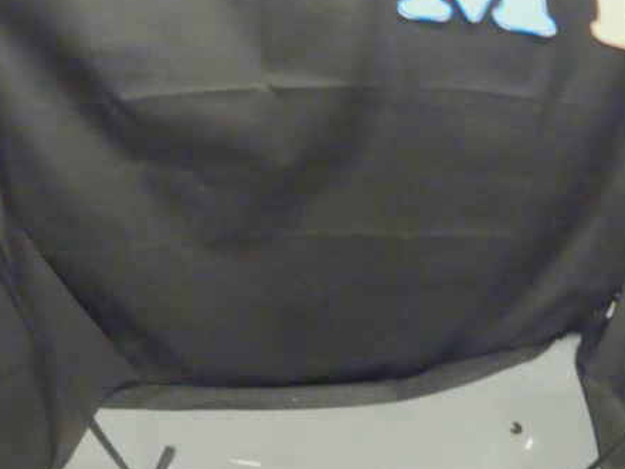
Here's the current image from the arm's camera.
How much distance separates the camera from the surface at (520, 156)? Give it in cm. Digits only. 99.5
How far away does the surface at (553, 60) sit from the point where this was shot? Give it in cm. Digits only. 87.1
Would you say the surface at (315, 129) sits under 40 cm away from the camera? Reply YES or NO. NO
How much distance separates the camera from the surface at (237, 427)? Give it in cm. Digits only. 122.6
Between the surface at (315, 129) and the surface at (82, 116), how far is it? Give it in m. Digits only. 0.498
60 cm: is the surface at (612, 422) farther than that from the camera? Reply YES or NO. YES
